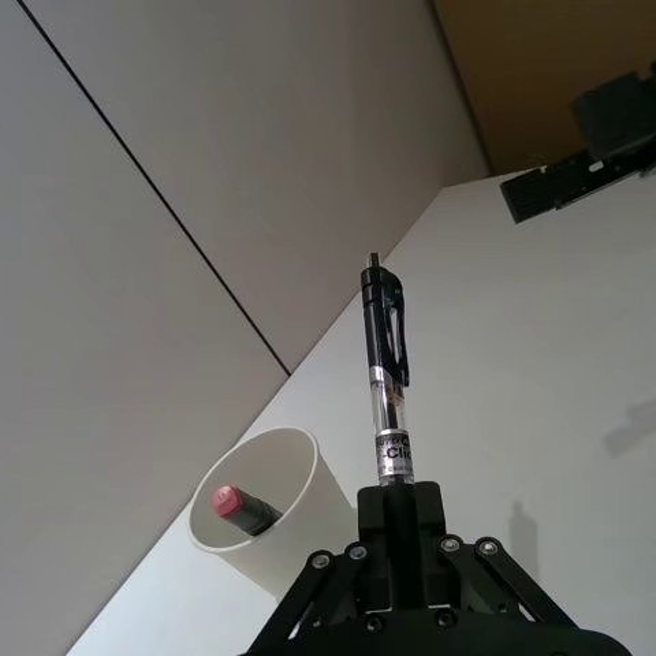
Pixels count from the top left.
distance from camera to the red-capped marker at 245,511? [inches] Roughly is fine.
10 inches

How far does the camera sit from the black click pen at 381,287? [inches] Roughly is fine.
8 inches

From where this photo was taken, how far away is the pen holder? [inches] Roughly is fine.
14 inches

